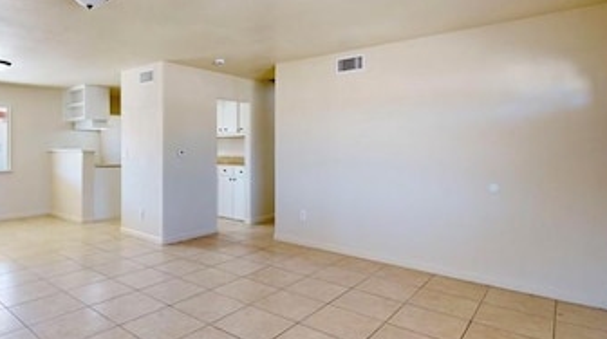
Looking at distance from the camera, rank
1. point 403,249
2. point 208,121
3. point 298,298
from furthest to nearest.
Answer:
1. point 208,121
2. point 403,249
3. point 298,298

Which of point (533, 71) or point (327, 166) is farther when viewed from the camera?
point (327, 166)

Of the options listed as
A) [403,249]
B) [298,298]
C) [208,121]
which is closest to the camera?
[298,298]

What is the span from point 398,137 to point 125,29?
119 inches

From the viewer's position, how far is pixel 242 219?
660 centimetres

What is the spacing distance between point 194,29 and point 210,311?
250 centimetres

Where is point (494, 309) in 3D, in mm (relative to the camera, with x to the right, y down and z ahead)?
(1414, 1082, 3536)

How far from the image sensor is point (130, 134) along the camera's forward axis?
5.21 meters

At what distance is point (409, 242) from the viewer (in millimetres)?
4513

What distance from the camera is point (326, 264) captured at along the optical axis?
176 inches

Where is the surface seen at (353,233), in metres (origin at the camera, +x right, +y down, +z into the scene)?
(0.49, 0.73, 4.85)

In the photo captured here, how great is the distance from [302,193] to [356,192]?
2.42 feet

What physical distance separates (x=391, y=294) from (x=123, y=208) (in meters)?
3.81

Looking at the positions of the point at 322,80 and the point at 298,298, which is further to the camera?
the point at 322,80

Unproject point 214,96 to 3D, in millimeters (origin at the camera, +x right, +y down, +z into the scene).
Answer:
(-1381, -1094, 5617)

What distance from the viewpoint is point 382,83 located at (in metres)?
4.56

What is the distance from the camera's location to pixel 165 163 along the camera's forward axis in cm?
490

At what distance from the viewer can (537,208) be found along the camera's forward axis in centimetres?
391

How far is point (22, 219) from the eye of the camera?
6.10 metres

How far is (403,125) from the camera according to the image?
4.47 metres

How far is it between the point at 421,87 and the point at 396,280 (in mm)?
1958

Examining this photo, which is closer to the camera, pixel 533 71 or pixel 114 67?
pixel 533 71

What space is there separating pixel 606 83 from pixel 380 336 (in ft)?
8.79
